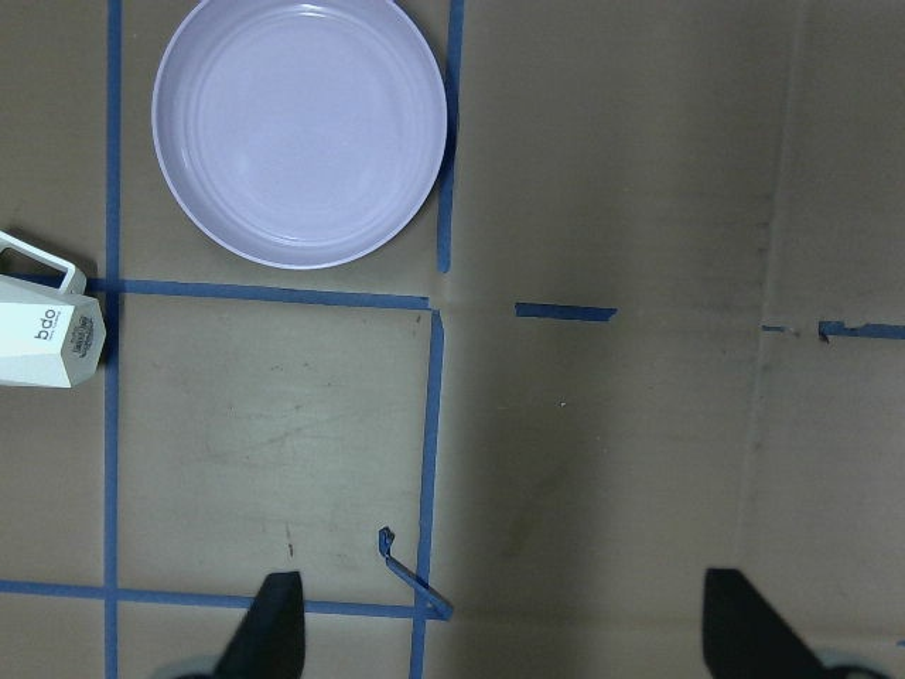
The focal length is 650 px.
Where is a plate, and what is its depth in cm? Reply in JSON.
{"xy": [300, 112], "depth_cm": 46.0}
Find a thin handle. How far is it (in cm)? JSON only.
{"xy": [74, 282], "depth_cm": 45.7}
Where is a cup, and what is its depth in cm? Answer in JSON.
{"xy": [51, 326], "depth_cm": 42.4}
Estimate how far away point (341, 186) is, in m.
0.465
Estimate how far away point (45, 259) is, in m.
0.458
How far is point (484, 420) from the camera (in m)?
0.490
